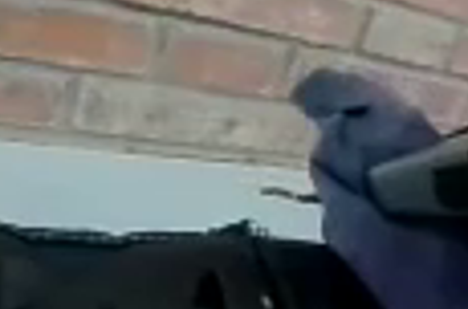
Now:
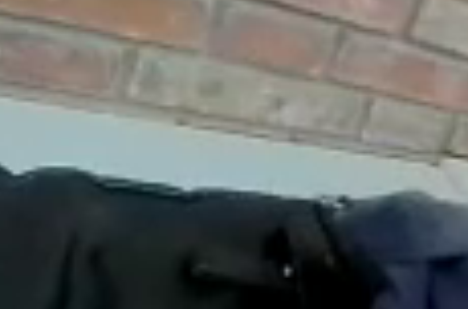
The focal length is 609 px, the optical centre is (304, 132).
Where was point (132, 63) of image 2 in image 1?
[74, 92]
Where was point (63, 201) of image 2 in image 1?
out of view
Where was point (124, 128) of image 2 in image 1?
[70, 159]
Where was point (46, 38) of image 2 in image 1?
out of view
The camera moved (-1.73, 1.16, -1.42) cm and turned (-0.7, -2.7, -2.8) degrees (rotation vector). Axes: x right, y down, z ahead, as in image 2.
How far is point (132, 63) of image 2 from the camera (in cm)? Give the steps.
Same point in image 1: (74, 92)
Lens distortion: too large to triangulate
Depth ≈ 50.9 cm
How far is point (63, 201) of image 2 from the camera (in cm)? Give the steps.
Same point in image 1: out of view, so can't triangulate
Depth ≈ 23.0 cm
